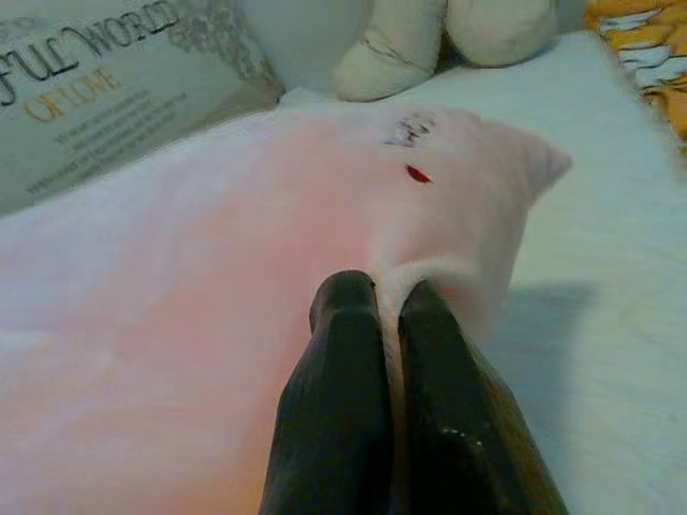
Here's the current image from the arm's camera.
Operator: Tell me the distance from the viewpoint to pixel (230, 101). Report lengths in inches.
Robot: about 39.6 inches
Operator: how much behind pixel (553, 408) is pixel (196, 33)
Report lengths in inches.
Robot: about 26.6 inches
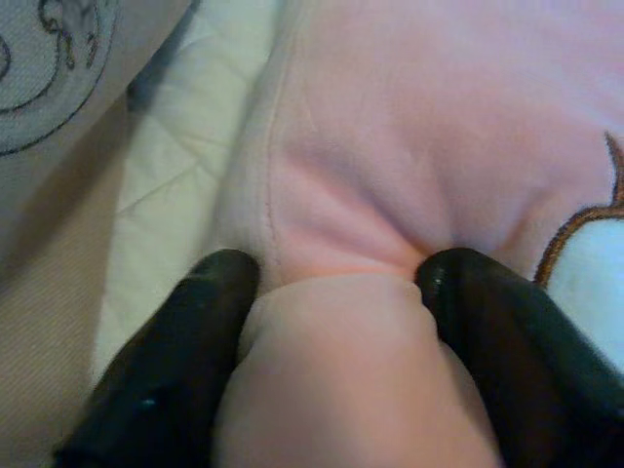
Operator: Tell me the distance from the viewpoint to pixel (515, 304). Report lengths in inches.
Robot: about 2.7 inches
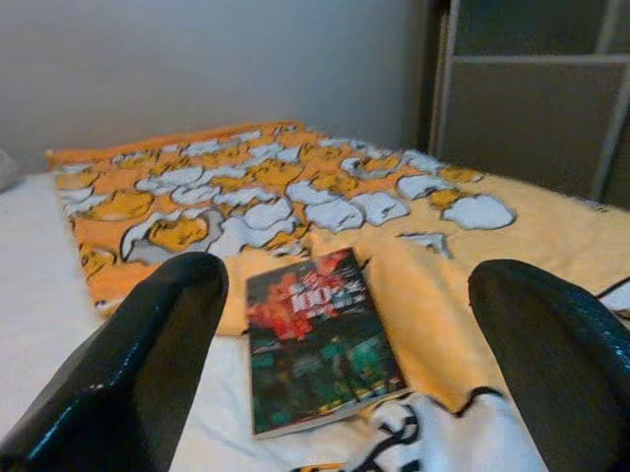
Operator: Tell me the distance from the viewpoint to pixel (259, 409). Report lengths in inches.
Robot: about 14.0 inches
